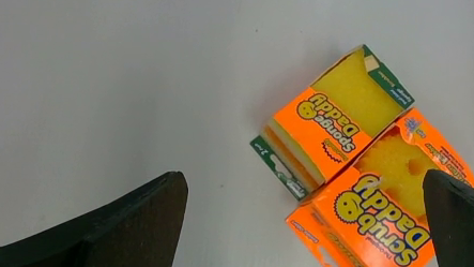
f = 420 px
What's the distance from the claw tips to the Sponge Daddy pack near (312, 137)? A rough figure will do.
Approximately 19 cm
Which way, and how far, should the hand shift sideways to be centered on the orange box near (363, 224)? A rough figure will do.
Right 5 cm
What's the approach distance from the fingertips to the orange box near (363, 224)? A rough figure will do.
Approximately 8 cm
